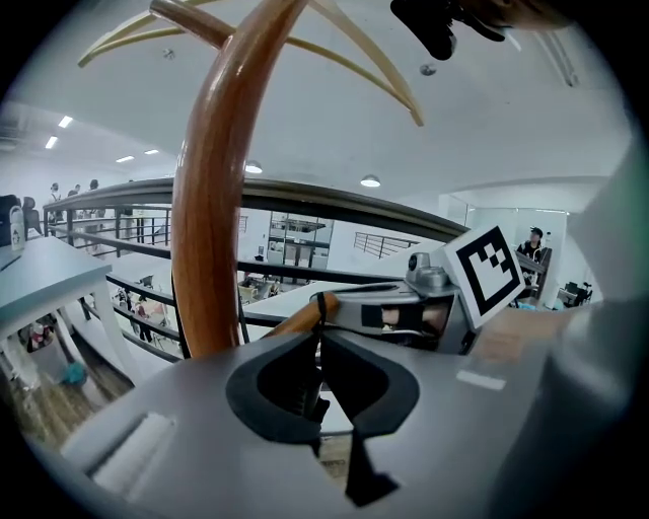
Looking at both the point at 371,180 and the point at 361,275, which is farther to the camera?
the point at 371,180

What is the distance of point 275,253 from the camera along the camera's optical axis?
22.748 ft

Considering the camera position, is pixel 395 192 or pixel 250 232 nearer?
pixel 395 192

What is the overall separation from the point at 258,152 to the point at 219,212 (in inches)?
206.61

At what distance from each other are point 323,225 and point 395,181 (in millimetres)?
3405

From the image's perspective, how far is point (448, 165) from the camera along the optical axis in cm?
222.4

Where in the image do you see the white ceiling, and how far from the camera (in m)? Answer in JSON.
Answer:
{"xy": [334, 133], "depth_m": 3.035}

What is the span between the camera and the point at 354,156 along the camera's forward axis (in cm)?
370.8

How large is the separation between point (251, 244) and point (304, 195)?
23.351 ft

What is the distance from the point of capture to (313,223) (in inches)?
254.82

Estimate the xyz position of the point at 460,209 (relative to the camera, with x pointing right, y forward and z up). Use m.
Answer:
(3.576, 3.015, 1.186)

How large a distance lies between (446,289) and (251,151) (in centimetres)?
526.0

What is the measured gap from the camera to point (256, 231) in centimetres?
655.8

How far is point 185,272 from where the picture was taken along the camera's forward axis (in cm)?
6.6

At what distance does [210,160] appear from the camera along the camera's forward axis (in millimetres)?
60

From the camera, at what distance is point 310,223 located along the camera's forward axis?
21.275 ft

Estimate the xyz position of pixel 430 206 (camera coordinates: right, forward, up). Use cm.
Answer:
(294.4, 349.5, 132.9)

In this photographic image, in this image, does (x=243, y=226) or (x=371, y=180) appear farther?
(x=243, y=226)
